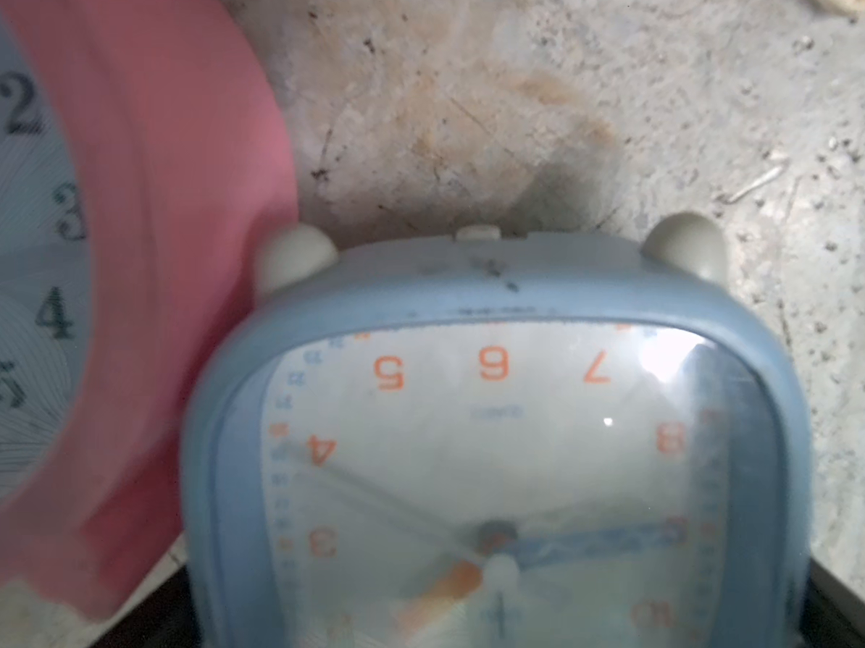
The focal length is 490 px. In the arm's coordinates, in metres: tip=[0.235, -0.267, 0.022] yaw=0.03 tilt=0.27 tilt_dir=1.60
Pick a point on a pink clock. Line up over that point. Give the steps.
Pink clock: at (51, 177)
Going straight down, the gripper lands at: (494, 483)
Offset right in the picture: about -0.066 m
Offset up in the picture: about 0.065 m
Picture right, in the arm's axes = (cos(yaw), sin(yaw)) = (cos(0.03), sin(0.03)) = (1.000, 0.030)
Picture up, in the arm's axes = (-sin(yaw), cos(yaw)) = (-0.030, 1.000)
Move = offset right * picture right + offset up * picture up = -0.066 * (1.000, 0.030) + 0.065 * (-0.030, 1.000) = (-0.068, 0.063) m
New position = tip + move = (0.235, -0.267) + (-0.068, 0.063) = (0.167, -0.204) m
Length of the move = sqrt((-0.068)^2 + 0.063^2) = 0.093 m
Already lined up (within 0.02 m)? 0.093 >= 0.02, so no
